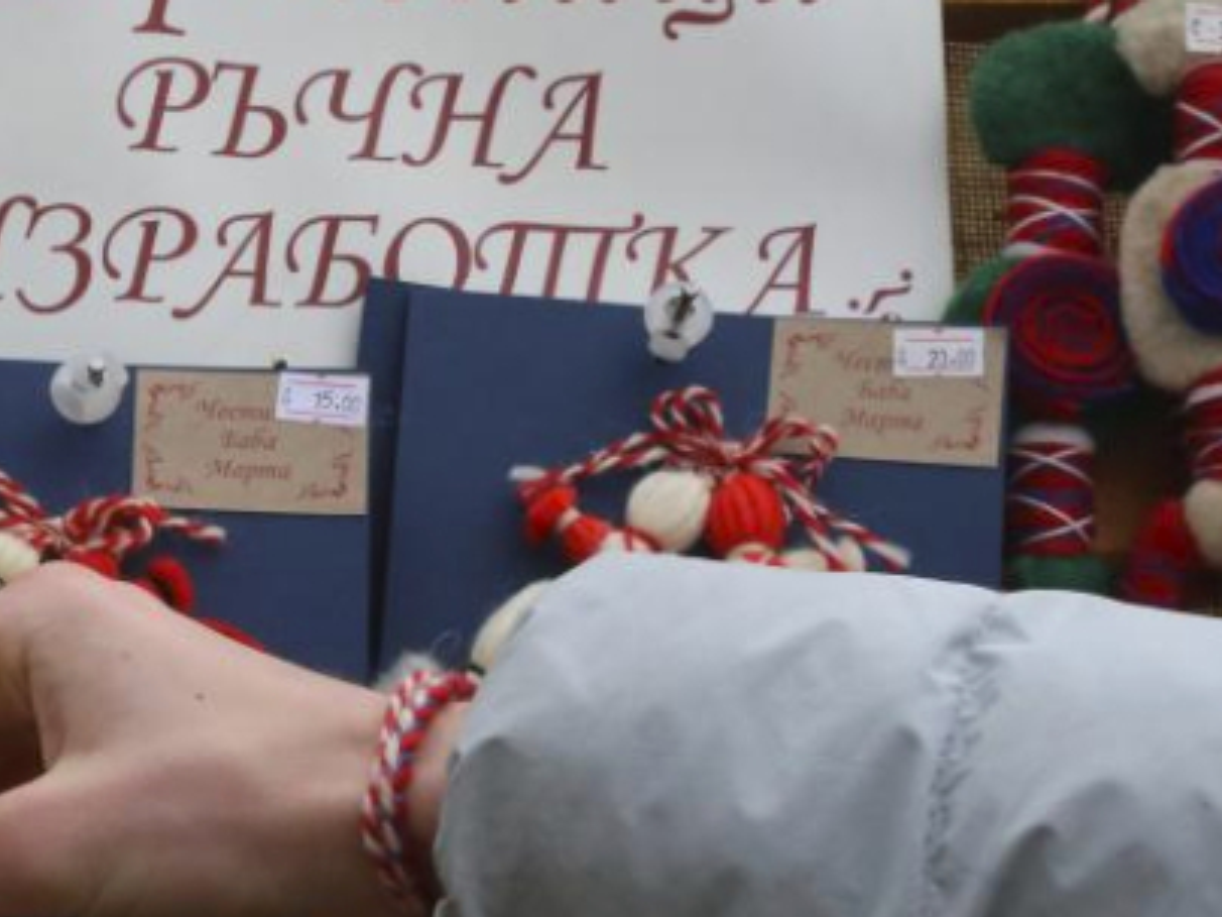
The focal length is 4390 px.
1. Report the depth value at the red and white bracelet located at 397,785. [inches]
approximately 37.3 inches
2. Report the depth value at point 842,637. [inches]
approximately 35.3 inches
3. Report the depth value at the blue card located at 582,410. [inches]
approximately 46.8 inches
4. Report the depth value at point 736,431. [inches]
approximately 47.0 inches
